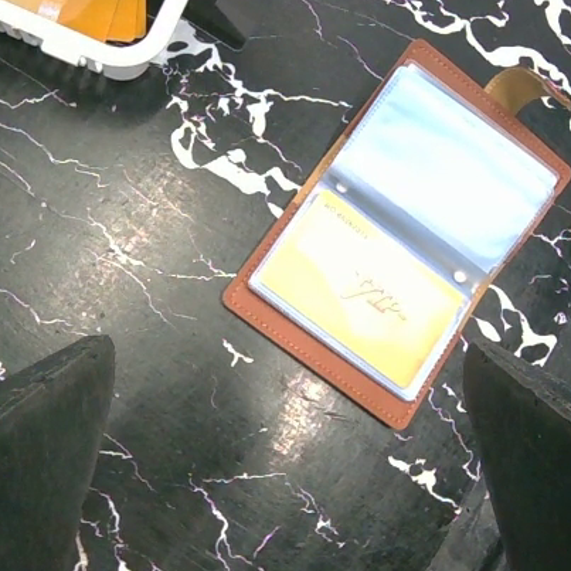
Which has the shorter real-world length, the card holder at (432, 187) or the gold card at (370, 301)?
A: the card holder B: the gold card
B: the gold card

Choose right or left: which way should the card holder at (432, 187) move to be centred horizontally in this photo?
A: right B: left
B: left

On screen, must the gold card move down or up to reach the card holder at (432, 187)?
A: down B: up
B: up

